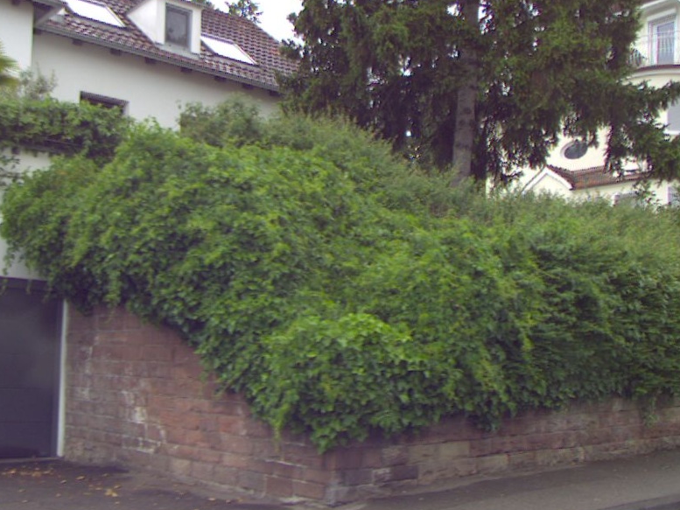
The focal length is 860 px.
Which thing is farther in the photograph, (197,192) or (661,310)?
(661,310)

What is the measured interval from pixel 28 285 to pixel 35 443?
2.10 m

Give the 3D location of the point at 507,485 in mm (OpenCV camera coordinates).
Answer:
(1472, 2000, 8071)

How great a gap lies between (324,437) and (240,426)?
1311mm

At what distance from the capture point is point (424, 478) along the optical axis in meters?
8.22

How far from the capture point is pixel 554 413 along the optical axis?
9712 millimetres

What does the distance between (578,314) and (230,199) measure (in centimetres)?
370

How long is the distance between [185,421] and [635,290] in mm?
5132

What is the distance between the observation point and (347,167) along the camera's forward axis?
1079 centimetres

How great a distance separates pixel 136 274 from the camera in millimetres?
8702

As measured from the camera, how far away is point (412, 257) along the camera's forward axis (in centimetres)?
845

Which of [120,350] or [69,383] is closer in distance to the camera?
[120,350]

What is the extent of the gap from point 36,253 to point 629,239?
23.2 feet

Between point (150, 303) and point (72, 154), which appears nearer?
point (150, 303)

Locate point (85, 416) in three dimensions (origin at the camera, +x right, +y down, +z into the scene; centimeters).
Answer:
(-330, 202, 1075)

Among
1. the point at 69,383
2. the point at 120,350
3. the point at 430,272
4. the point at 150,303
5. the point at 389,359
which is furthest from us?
the point at 69,383

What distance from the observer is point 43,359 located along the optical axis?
11.5 meters

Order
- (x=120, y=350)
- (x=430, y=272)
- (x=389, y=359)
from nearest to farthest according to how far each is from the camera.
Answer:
(x=389, y=359) → (x=430, y=272) → (x=120, y=350)

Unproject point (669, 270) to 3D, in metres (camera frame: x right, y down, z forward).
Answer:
(3.75, 0.21, 10.94)

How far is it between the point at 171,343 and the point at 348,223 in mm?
2296

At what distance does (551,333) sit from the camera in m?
9.22

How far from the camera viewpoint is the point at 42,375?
11436 mm

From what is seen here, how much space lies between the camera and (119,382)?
10.2 m
